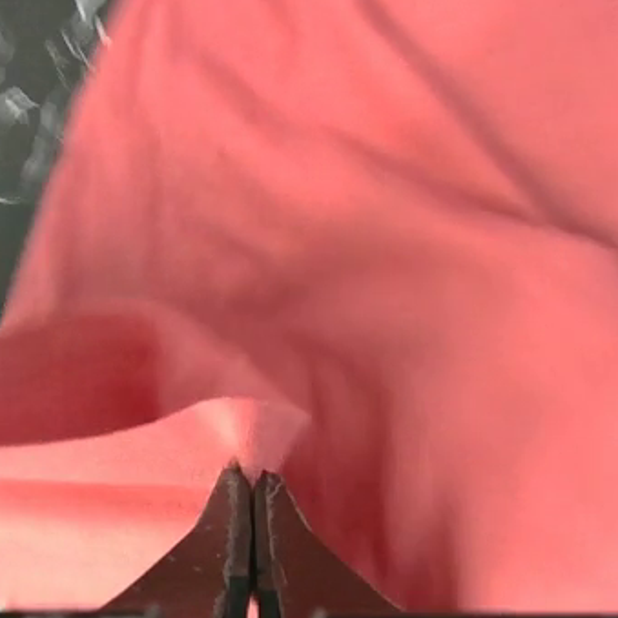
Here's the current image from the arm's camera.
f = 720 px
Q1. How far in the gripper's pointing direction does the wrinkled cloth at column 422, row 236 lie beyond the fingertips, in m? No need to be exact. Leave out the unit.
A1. 0.10

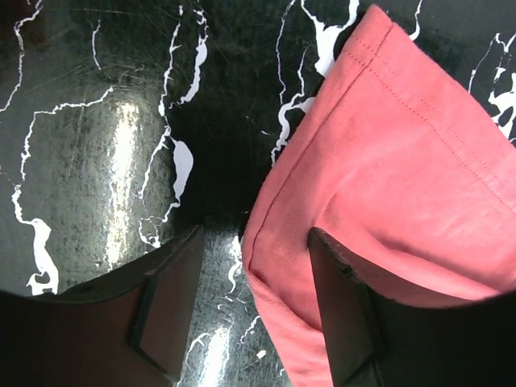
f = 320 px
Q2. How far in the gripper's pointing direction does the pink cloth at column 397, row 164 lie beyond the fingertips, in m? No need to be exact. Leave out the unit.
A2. 0.03

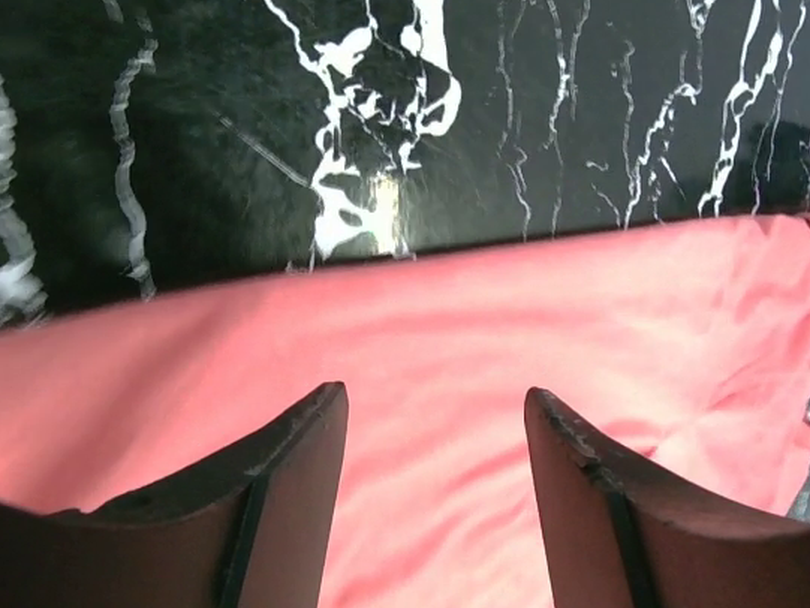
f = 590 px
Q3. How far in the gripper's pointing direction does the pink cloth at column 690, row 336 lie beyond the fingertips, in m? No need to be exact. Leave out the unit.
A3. 0.12

